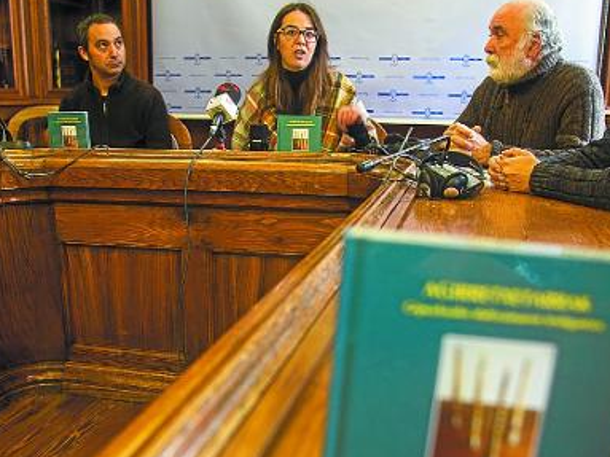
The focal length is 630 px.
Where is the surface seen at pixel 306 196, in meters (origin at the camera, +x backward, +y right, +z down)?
(-1.67, 0.00, -0.08)

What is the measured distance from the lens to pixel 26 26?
342 centimetres

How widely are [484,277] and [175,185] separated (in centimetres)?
150

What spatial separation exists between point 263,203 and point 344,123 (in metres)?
0.60

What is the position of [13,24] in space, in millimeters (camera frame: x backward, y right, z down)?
(-3385, -1561, -1093)

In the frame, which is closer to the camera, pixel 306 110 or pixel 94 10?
pixel 306 110

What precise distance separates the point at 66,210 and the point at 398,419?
1684 mm

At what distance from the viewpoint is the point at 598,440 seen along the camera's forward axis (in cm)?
33

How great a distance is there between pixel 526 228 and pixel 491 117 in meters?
1.46

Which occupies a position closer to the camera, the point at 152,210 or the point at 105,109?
the point at 152,210

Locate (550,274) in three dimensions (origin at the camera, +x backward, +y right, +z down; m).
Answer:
(-0.31, 0.12, 0.02)

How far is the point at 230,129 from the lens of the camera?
2.98 m

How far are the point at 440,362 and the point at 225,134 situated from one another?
267cm

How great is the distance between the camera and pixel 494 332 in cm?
32

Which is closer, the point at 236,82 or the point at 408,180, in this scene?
the point at 408,180

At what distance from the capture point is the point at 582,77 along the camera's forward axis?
217 cm

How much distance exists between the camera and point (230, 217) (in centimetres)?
175

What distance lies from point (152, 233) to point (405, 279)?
1557mm

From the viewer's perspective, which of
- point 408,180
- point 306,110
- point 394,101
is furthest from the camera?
point 394,101

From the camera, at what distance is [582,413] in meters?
0.33

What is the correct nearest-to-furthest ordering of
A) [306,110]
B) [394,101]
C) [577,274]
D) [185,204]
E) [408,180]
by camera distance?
[577,274], [408,180], [185,204], [306,110], [394,101]

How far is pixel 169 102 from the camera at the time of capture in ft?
12.2

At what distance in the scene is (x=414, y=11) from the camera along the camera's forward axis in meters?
3.31
